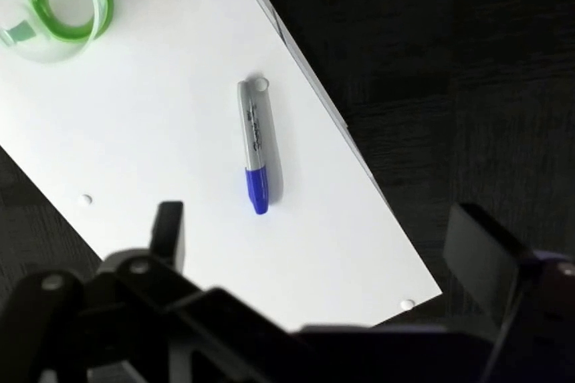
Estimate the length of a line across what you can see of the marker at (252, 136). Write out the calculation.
Physical size ≈ 13.2 cm
Opposite edges: (247, 81), (260, 214)
Size in the image = sqrt((260 - 247)^2 + (214 - 81)^2) = 134 px
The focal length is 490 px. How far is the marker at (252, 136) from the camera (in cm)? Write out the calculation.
Depth = focal length * physical size / size in the image = 490 * 13.2 / 134 = 48.3 cm
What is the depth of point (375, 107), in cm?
106.1
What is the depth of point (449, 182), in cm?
111.4
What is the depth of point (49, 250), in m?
1.301
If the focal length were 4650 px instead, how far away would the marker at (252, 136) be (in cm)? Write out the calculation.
Depth = focal length * physical size / size in the image = 4650 * 13.2 / 134 = 458.1 cm
